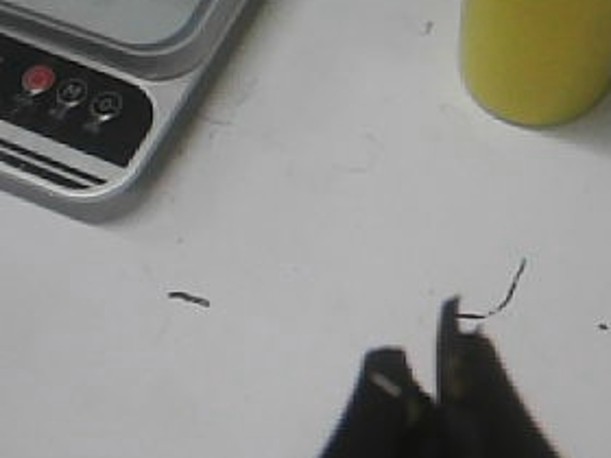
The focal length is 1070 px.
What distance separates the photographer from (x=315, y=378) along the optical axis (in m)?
0.379

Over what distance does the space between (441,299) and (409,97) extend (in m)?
0.086

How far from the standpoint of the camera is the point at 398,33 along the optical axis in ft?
1.434

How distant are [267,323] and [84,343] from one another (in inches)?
2.50

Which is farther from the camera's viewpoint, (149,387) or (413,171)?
(413,171)

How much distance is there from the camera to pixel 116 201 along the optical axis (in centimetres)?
41.2

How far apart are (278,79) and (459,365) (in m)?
0.327

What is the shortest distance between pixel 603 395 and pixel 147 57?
7.96 inches

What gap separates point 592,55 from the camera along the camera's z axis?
1.229ft

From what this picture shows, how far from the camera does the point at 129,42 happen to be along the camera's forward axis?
399 mm

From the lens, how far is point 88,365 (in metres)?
0.387

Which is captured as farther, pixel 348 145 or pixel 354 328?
pixel 348 145

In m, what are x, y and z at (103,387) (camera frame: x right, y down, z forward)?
(-0.068, 0.053, 0.383)

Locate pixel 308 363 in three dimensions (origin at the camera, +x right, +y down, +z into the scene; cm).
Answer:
(0.1, 4.6, 38.2)

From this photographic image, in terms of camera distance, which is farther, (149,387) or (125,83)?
(125,83)

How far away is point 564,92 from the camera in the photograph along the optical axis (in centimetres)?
39.2

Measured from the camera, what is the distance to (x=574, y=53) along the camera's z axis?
368mm

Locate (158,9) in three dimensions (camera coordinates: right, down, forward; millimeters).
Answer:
(-55, -82, 405)

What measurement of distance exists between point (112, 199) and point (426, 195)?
11.5 centimetres

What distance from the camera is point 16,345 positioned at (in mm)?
392

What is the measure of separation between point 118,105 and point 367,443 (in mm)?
329
